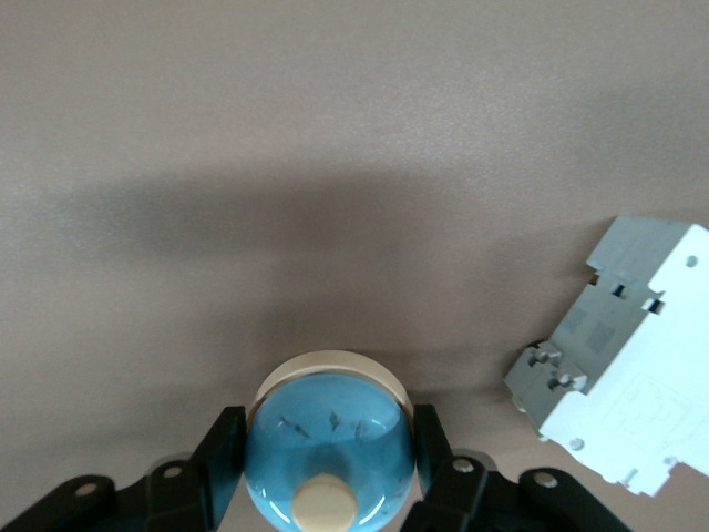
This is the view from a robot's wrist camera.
Q1. Order the surface at [412, 345] and the surface at [576, 391] by distance to the camera: which is closest? Use a full sentence.
A1. Depth-wise, of the surface at [412, 345] and the surface at [576, 391], the nearer is the surface at [576, 391].

Q2. What is the depth value of the surface at [455, 457]? In meters, please. Use a full sentence.
A2. The distance between the lens and the surface at [455, 457] is 0.116 m.

Q3. the surface at [166, 365] further than 0.3 m from cam
(yes/no)
A3. no

Q4. Who is nearer to the camera, the surface at [588, 513] or the surface at [151, 377]? Use a full sentence.
A4. Comparing the surface at [588, 513] and the surface at [151, 377], the smaller distance from the camera belongs to the surface at [588, 513].

Q5. how far is it the surface at [151, 377] to the surface at [166, 365]
In meters, please. Use a full sentence.
A5. The straight-line distance between the surface at [151, 377] and the surface at [166, 365] is 0.008 m.

Q6. From the surface at [412, 345], how far is the surface at [588, 513]? In meters, please. Use a full sentence.
A6. Between the surface at [412, 345] and the surface at [588, 513], the distance is 0.077 m.

Q7. Depth of the surface at [257, 471] from the viewer? In meters, please. Tell me briefly.
A7. The surface at [257, 471] sits 0.134 m from the camera.

